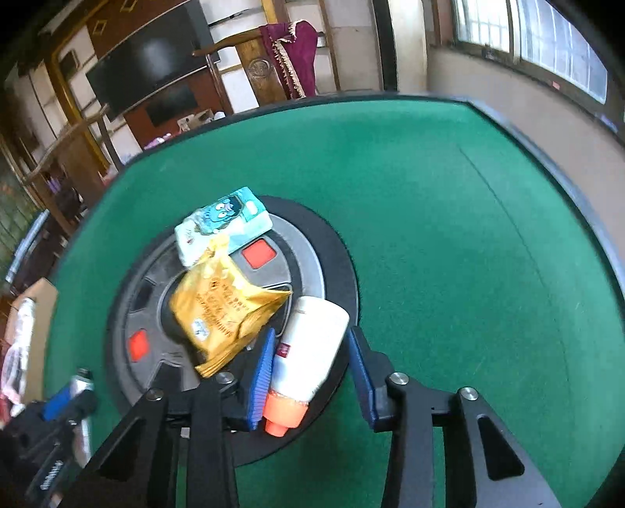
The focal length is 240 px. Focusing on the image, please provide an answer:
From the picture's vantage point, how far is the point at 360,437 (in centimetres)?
10.0

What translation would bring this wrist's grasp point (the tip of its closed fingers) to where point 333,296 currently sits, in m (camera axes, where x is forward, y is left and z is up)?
(0.020, -0.014, 0.020)

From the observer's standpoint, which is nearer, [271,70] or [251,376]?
[251,376]

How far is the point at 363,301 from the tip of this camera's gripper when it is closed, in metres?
0.041

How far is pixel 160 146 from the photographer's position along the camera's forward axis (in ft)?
1.507

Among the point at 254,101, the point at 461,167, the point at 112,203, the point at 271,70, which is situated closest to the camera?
the point at 461,167

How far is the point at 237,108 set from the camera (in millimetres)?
1687

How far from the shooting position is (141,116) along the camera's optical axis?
4.887 ft

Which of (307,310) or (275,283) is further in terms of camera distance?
(275,283)

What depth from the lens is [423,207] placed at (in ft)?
0.594

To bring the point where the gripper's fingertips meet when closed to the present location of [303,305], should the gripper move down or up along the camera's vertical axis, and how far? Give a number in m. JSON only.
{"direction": "up", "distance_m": 0.019}

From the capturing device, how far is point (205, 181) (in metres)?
0.276

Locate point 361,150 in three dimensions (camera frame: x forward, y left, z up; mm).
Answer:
(247, -61, 137)

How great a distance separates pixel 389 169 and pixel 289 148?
135 millimetres

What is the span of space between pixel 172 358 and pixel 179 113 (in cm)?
233.1

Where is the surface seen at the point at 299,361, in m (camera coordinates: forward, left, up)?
(0.104, 0.004, -0.041)

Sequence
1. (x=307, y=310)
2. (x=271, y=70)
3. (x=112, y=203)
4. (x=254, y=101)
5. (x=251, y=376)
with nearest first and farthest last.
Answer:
(x=251, y=376)
(x=307, y=310)
(x=112, y=203)
(x=271, y=70)
(x=254, y=101)

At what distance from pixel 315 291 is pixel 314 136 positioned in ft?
0.776

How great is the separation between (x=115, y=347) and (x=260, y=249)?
163 millimetres

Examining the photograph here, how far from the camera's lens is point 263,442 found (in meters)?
0.106

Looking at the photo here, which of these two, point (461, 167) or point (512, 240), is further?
point (461, 167)

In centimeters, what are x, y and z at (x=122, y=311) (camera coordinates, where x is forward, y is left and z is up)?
(17.7, 17.8, -4.0)

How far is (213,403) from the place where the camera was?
0.063m

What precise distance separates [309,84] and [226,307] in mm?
1047

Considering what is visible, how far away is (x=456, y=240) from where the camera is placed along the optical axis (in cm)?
15.7

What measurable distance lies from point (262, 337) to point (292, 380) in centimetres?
2.5

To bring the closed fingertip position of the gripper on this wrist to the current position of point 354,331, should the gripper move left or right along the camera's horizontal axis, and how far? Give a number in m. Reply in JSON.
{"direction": "right", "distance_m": 0.021}
